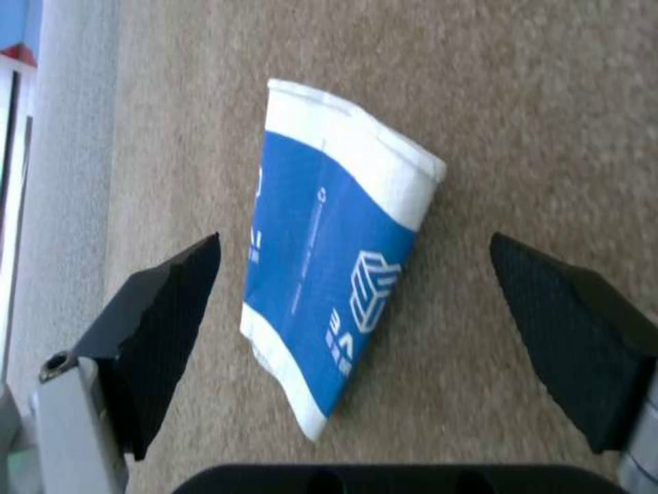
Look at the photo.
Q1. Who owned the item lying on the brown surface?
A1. The photo can't tell.

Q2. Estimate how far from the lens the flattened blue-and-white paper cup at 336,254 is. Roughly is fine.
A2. Around 147 millimetres.

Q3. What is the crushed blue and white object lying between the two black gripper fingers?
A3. It is a flattened paper cup.

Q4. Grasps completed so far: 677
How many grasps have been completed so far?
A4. 677 grasps

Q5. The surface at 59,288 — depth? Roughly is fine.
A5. Around 795 millimetres.

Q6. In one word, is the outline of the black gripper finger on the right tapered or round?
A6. Tapered

